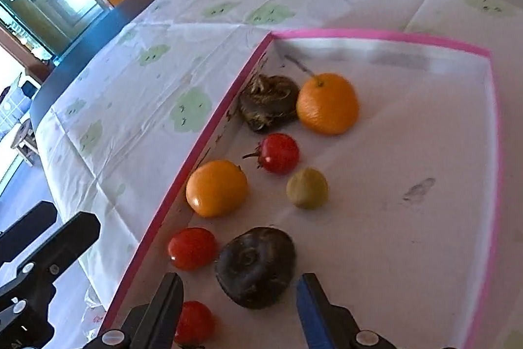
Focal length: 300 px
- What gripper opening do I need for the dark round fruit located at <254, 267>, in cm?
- Around 4.4 centimetres
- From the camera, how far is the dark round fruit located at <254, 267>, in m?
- Around 0.148 metres
